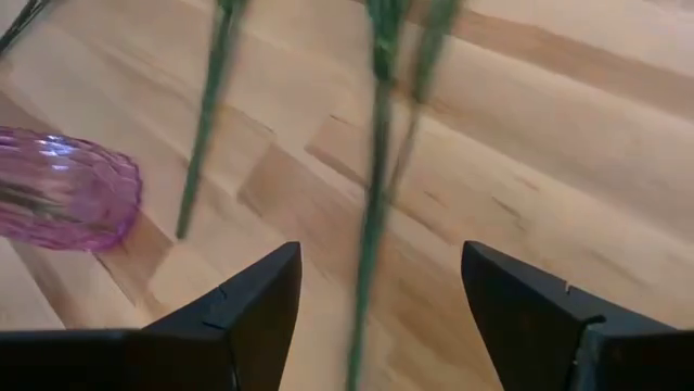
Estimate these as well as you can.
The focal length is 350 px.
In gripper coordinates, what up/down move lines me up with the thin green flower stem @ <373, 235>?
down by 0.9 inches

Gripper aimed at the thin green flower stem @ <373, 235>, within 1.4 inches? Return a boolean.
true

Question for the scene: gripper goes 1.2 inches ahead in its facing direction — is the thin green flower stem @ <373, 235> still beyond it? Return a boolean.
true

